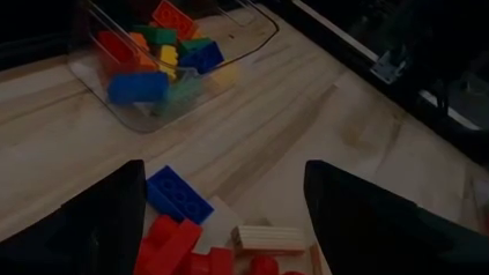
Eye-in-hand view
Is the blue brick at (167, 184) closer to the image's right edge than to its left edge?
no
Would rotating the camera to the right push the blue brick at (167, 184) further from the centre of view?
yes
